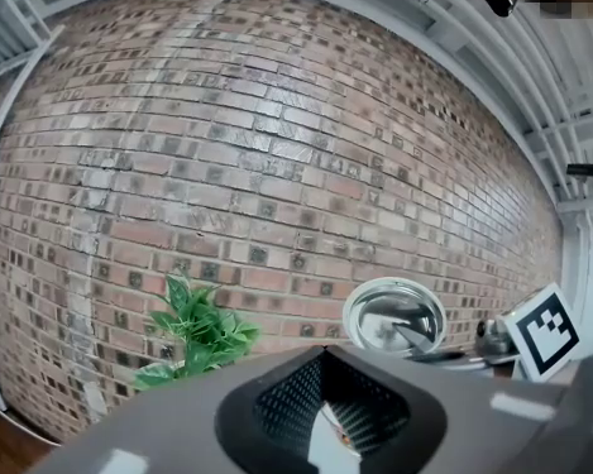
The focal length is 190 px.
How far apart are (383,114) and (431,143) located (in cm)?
24.6

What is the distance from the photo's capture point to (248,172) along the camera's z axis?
1.599ft

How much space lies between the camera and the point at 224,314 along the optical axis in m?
0.457

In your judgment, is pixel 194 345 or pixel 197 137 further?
pixel 197 137

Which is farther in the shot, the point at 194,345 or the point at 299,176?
the point at 299,176

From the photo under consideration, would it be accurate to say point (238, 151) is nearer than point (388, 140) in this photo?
Yes

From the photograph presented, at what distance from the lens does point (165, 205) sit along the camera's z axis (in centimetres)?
44.3

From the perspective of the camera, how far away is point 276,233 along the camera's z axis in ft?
1.623

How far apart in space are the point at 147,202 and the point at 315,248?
462mm

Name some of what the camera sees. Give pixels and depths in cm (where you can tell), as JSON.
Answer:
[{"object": "plant", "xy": [201, 333], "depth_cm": 29.9}, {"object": "shiny round lid", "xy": [393, 315]}]

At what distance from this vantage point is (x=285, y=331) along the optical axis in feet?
1.592

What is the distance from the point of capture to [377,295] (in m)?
0.211

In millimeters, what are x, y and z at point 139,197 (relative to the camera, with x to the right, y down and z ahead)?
(-412, -105, 429)

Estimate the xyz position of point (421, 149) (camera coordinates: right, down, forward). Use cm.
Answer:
(47.3, -34.4, 61.1)

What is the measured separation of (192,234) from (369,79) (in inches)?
31.93

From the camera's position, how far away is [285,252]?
1.629ft

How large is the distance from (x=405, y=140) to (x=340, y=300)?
60.8 cm

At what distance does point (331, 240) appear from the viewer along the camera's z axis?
20.57 inches
